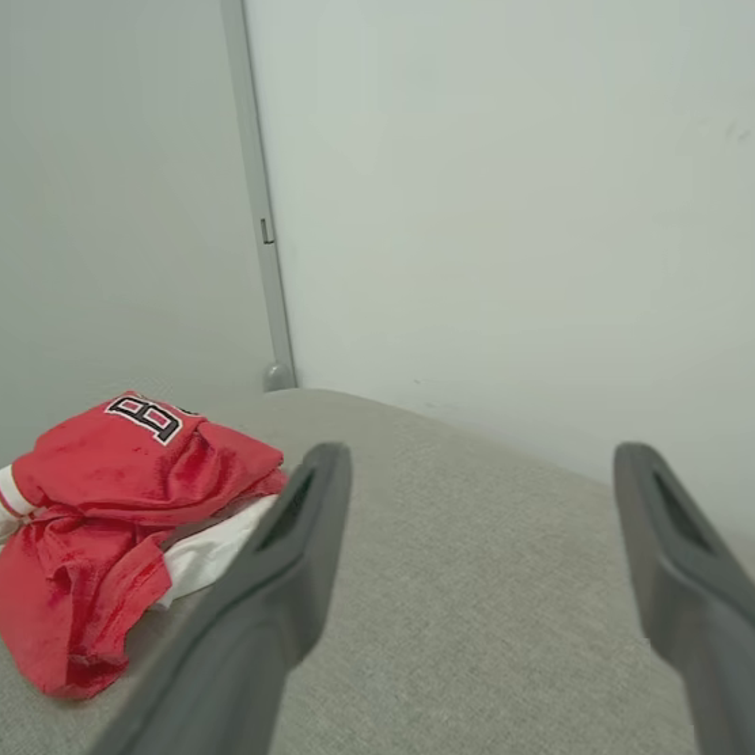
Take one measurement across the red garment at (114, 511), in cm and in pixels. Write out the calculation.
True size ≈ 17.1 cm
Opposite edges: (4, 640), (198, 415)
Apparent size = √((198 − 4)² + (640 − 415)²) = 297 px
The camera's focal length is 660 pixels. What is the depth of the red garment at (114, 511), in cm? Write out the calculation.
Depth = focal length × true size ÷ apparent size = 660 × 17.1 ÷ 297 = 38.0 cm
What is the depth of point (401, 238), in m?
0.813
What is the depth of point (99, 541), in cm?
37.0
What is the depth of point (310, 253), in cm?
93.8
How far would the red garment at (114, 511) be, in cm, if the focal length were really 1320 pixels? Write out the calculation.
Depth = focal length × true size ÷ apparent size = 1320 × 17.1 ÷ 297 = 76.0 cm
